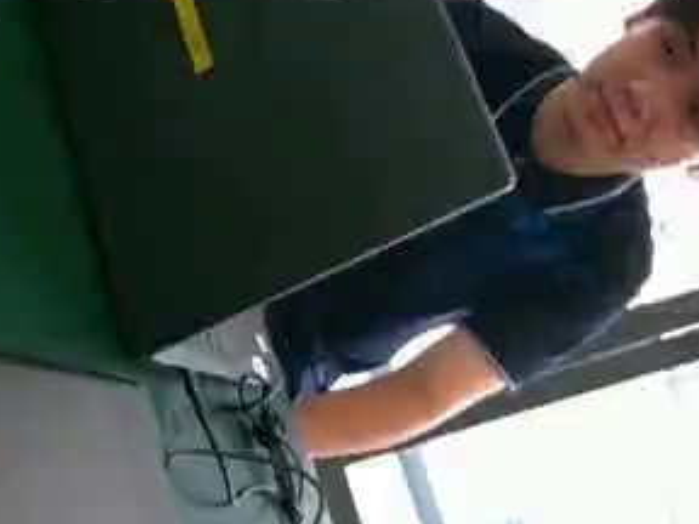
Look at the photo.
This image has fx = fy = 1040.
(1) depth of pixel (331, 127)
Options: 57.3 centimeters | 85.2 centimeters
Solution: 57.3 centimeters
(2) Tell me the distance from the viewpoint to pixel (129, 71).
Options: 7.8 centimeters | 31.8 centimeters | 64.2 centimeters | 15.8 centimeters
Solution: 64.2 centimeters
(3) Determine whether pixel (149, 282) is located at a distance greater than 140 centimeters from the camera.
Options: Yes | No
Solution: No
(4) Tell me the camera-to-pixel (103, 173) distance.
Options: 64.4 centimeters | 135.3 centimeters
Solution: 64.4 centimeters
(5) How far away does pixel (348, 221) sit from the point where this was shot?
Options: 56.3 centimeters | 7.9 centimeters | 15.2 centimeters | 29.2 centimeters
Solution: 56.3 centimeters
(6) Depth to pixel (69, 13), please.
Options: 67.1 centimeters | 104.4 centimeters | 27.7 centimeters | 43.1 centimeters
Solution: 67.1 centimeters
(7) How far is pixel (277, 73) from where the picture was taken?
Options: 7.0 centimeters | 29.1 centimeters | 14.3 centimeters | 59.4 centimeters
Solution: 59.4 centimeters
